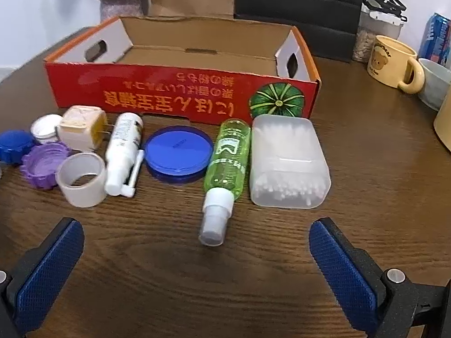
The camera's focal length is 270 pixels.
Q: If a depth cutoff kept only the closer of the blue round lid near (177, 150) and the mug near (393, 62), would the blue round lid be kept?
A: Yes
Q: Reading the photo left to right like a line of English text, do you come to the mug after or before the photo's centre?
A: After
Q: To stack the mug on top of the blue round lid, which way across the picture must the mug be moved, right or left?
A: Left
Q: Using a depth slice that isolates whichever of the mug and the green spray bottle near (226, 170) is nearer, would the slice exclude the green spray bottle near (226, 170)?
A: No
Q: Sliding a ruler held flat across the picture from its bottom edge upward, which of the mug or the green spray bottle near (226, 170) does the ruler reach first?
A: The green spray bottle
